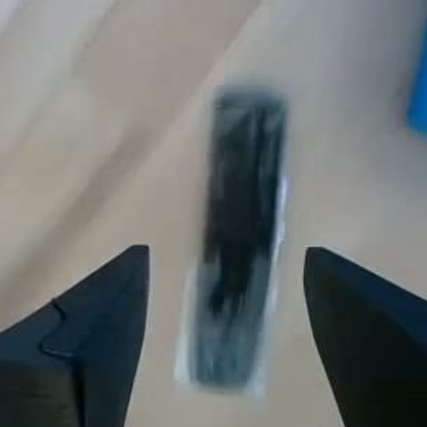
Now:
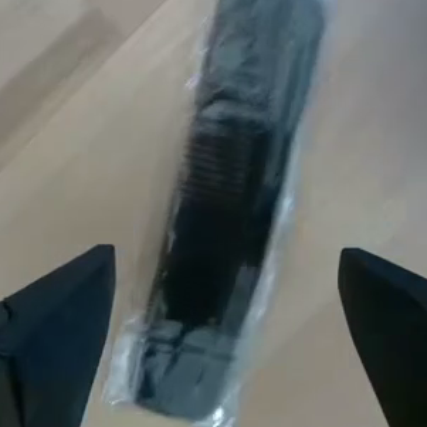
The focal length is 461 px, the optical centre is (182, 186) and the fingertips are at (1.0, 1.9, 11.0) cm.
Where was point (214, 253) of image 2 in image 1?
[234, 273]
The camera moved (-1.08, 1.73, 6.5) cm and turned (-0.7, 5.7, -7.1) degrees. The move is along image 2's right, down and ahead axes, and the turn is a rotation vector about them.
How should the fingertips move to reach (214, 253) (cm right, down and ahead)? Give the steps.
Match in image 1: (234, 273)
Lens distortion: small
With the camera's turn undone = (234, 273) rotated by (0.7, -5.7, 7.1) degrees = (177, 270)
Disparity in x = 177 - 214 = -37 px
Pixels from centre = 177 - 182 = -5 px
Depth = (focal length * move right - pixels from centre * move ahead) / disparity = (461 * (-1.08) - (-5) * 6.5) / (-37) = (-497.88 - (-32.5)) / (-37) = -465.38 / (-37) = 12.6 cm
Right of the camera = (x - centre x) * depth / focal length = (214 - 182) * 12.6 / 461 = 0.9 cm
Down from the camera = (y - centre y) * depth / focal length = (253 - 186) * 12.6 / 461 = 1.8 cm
Offset = (right, down, depth) - fingertips = (0.9, 1.8, 12.6) - (1.0, 1.9, 11.0) = (-0.1, -0.1, 1.6) cm
Between the fingers? no
